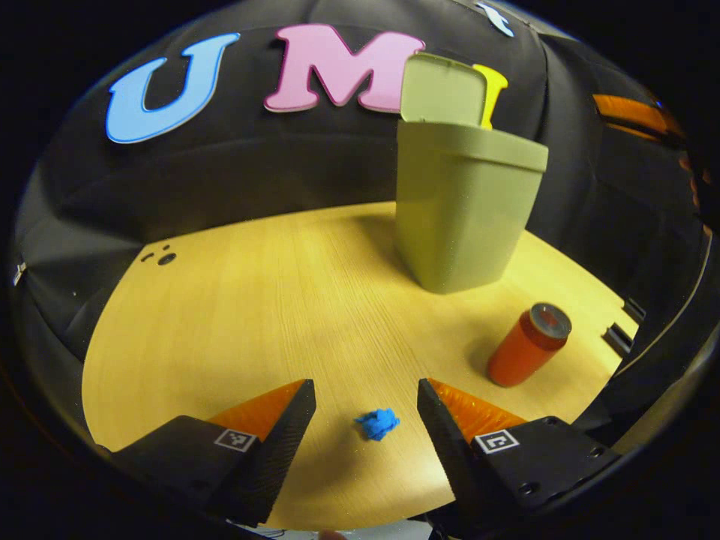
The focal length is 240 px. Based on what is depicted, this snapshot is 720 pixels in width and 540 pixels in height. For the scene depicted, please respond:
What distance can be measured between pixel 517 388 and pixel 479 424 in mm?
204

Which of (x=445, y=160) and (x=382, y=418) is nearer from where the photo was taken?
(x=382, y=418)

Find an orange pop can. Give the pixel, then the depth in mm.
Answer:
[527,344], 172 mm

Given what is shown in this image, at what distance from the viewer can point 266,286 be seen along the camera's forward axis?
36.1 cm

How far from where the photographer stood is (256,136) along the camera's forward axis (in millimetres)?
384

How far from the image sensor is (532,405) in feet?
0.599

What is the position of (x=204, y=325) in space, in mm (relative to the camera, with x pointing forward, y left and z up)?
(285, 224, -88)

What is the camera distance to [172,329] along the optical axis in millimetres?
268

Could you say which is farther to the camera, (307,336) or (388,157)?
(388,157)

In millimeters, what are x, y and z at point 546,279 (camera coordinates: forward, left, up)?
(384, -382, -19)

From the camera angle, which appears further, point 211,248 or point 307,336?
point 211,248

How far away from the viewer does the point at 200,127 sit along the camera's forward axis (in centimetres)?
30.7

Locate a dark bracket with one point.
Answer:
(620, 338)

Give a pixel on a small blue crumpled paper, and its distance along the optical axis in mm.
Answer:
(378, 423), 175 mm

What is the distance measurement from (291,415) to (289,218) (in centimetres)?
55.4

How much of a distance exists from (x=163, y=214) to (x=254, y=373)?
0.506 metres

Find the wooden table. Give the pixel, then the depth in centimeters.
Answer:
(273, 300), 33.7 centimeters

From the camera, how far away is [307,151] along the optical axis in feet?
1.507

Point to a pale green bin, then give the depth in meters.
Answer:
(463,213), 0.264 meters

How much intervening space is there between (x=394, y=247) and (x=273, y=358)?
1.058ft

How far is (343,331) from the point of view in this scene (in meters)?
0.292

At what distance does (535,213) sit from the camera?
62.8cm
